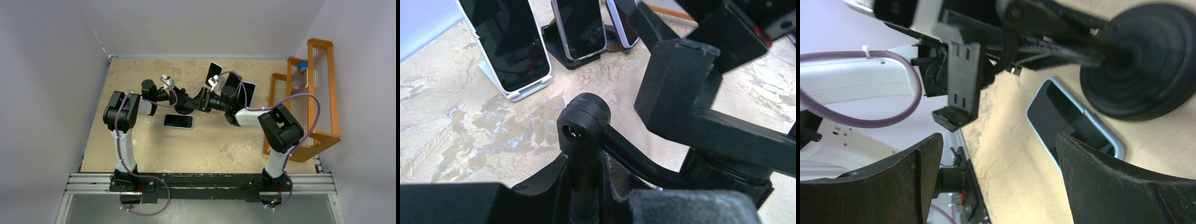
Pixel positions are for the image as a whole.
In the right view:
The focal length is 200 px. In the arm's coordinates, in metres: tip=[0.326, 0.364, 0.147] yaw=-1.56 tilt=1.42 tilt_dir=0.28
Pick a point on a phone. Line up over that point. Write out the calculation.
Phone: pixel (1075, 122)
Spot straight below the gripper: (1110, 151)
Gap right in the picture ≈ -0.031 m
Gap up in the picture ≈ 0.039 m
Picture right, in the arm's axes = (cos(yaw), sin(yaw)) = (cos(-1.56), sin(-1.56)) = (0.011, -1.000)
Picture up, in the arm's axes = (-sin(yaw), cos(yaw)) = (1.000, 0.011)
Move = gap right × picture right + gap up × picture up = -0.031 × (0.011, -1.000) + 0.039 × (1.000, 0.011) = (0.039, 0.031) m
New position = tip + move = (0.326, 0.364) + (0.039, 0.031) = (0.365, 0.395) m
Length of the move = √(0.039² + 0.031²) = 0.050 m
Lined up before the move (within 0.02 m)? 0.050 ≥ 0.02, so no
